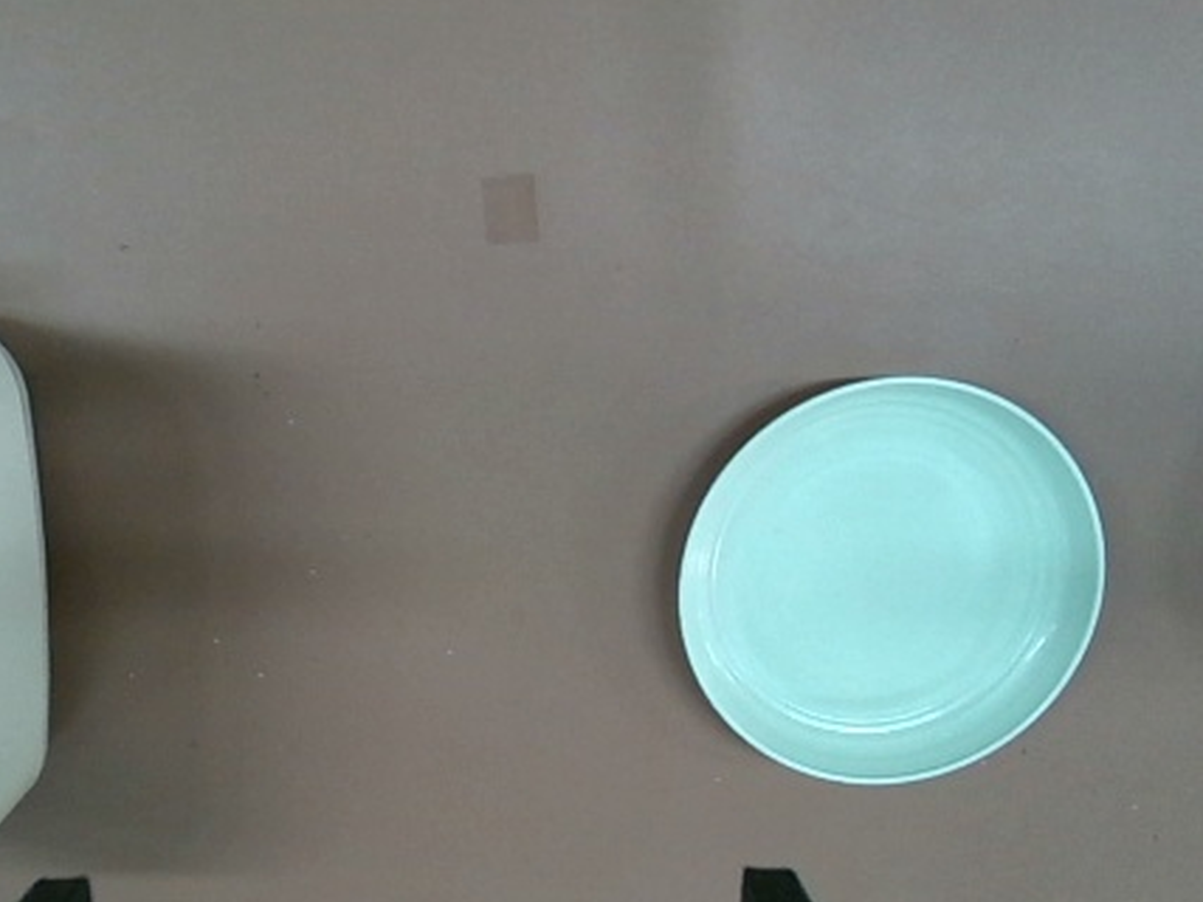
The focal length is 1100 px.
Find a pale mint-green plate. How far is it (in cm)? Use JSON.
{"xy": [894, 556], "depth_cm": 52.2}
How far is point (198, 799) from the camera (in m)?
0.558
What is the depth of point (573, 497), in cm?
52.3
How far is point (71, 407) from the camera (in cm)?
51.4
